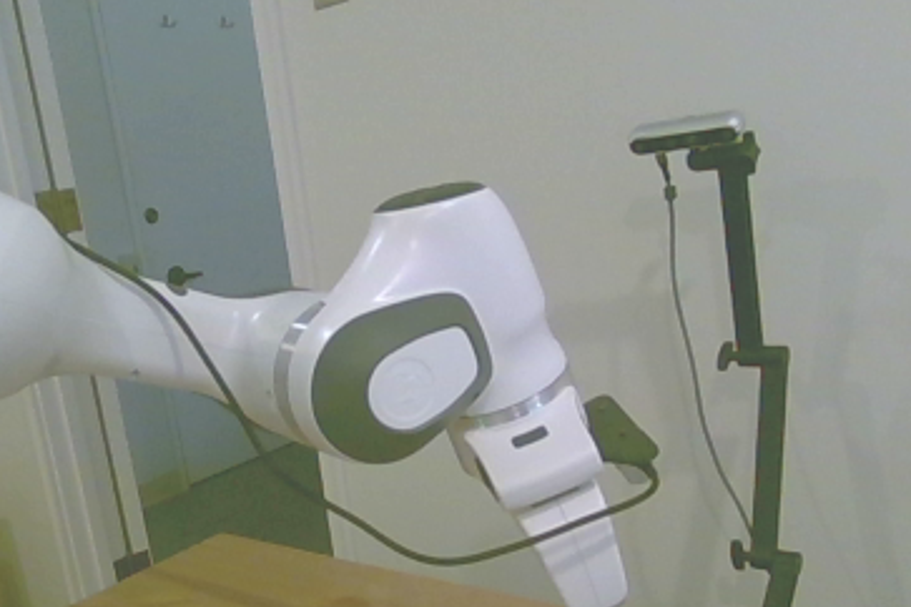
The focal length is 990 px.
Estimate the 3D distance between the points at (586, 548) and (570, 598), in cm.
3.2
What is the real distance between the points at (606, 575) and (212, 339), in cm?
27.2
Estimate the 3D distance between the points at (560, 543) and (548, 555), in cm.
1.0
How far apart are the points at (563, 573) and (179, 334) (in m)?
0.264
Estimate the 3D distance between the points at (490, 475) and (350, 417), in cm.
10.0
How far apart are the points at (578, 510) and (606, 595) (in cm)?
5.4
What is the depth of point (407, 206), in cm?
55.2
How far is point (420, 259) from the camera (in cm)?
54.5
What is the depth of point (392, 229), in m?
0.552
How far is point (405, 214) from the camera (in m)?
0.550
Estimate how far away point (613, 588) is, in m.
0.569
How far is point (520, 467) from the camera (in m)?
0.564
